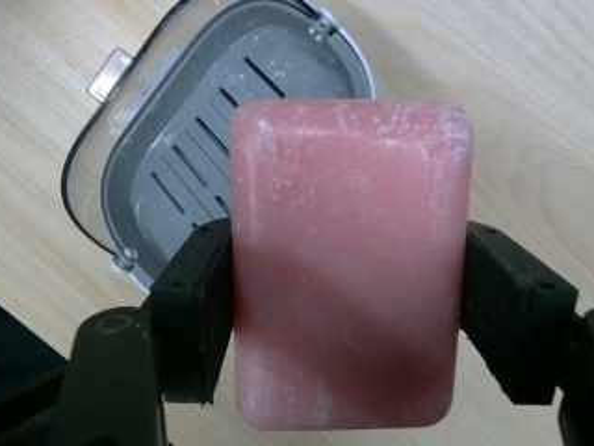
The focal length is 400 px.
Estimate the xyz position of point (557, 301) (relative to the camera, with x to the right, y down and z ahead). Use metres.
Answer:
(0.044, 0.013, 0.067)

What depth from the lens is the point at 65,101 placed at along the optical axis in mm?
210

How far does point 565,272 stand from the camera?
19.2 centimetres

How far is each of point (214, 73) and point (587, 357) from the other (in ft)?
0.518

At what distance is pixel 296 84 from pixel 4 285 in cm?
21.2

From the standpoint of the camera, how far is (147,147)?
180mm

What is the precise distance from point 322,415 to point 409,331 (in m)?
0.027

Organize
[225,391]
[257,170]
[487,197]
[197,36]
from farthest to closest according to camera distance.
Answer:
[225,391] → [487,197] → [197,36] → [257,170]

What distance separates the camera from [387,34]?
180mm

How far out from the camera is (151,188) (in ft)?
0.596

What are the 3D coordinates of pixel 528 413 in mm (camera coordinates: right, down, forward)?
(124, 102, 211)

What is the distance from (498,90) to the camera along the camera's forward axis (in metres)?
0.178

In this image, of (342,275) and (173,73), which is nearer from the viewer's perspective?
(342,275)

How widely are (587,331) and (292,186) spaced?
57 mm

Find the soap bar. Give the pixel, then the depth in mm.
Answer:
(348, 270), 81 mm

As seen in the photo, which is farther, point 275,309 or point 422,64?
point 422,64

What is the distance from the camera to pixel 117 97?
0.659ft

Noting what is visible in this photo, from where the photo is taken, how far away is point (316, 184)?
0.257ft
